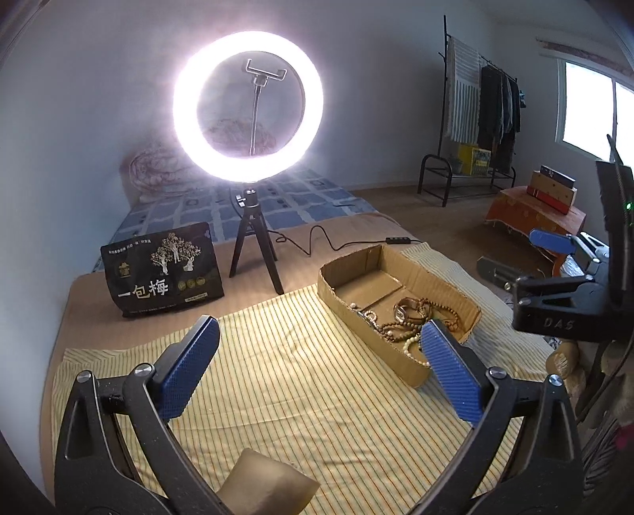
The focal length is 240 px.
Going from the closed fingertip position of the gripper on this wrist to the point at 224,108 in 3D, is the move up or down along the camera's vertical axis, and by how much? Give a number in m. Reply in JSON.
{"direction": "up", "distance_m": 0.260}

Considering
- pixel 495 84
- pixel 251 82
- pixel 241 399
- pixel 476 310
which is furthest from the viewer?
pixel 495 84

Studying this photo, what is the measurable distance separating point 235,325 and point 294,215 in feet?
1.61

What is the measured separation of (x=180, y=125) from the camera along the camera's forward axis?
0.884 feet

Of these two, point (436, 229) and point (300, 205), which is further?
point (436, 229)

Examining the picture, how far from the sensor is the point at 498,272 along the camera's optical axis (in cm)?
14.2

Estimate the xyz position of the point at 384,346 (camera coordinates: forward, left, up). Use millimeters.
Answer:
(307, -92, -131)

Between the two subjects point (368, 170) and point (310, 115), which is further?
point (368, 170)

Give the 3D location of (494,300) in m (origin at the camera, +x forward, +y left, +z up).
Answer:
(0.438, -0.400, -0.113)

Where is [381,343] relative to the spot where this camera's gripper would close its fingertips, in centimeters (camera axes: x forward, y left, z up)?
(18.2, -8.8, -9.4)

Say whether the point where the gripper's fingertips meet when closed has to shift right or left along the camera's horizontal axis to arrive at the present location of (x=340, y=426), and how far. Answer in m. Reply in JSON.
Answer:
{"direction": "right", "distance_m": 0.029}

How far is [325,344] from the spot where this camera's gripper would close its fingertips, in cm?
26.3

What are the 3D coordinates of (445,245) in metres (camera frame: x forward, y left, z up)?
(1.293, -0.750, 0.031)

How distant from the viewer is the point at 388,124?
72.65 inches

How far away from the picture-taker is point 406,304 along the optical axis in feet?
1.40

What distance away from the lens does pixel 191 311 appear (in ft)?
1.37

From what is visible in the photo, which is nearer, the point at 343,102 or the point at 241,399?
the point at 241,399

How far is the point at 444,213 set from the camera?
1.69 m

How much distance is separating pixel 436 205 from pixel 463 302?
1.69 meters

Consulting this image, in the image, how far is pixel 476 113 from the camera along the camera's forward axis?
5.338ft

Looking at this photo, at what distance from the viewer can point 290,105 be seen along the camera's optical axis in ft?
1.20

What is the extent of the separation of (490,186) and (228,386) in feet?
11.09

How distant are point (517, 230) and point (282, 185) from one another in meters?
1.56

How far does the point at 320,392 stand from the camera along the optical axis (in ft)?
0.96

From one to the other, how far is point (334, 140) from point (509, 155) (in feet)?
6.14

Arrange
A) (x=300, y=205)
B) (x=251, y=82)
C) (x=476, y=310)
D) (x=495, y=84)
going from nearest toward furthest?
(x=251, y=82)
(x=476, y=310)
(x=300, y=205)
(x=495, y=84)

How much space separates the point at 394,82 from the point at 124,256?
218.6 centimetres
